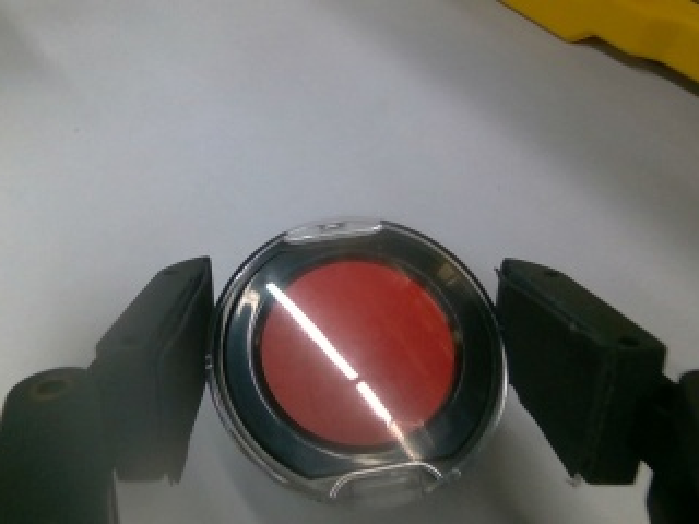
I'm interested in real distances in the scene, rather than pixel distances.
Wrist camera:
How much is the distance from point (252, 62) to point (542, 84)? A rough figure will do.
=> 5 in.
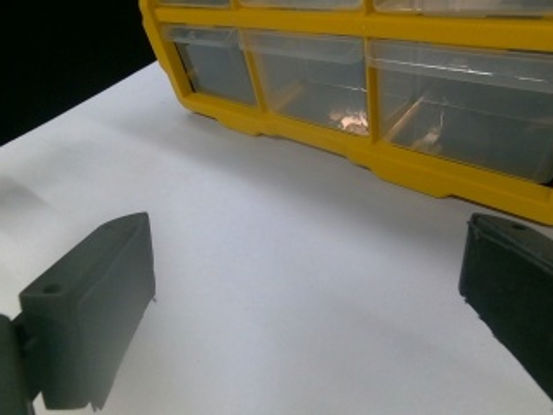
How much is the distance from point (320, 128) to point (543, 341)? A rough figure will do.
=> 11 in.
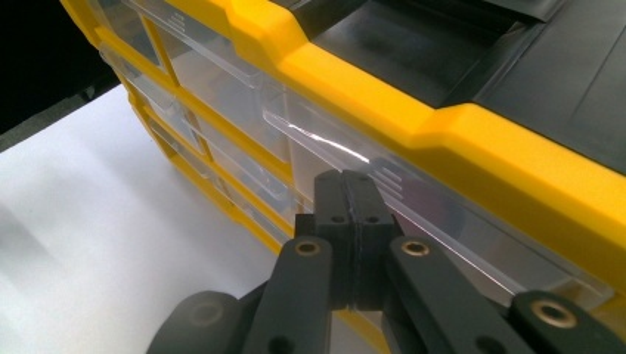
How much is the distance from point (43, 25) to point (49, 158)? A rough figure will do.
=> 43 in.
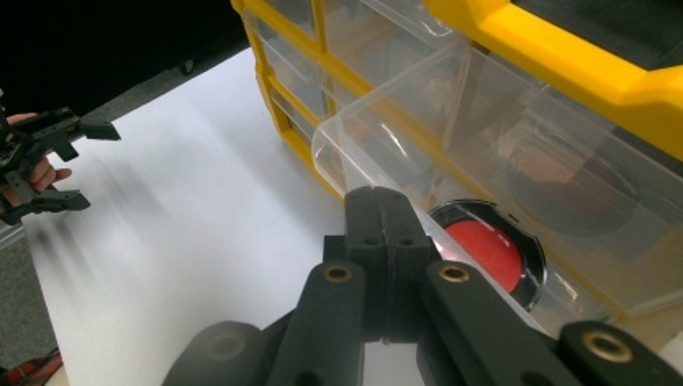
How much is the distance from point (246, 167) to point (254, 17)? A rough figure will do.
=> 8 in.
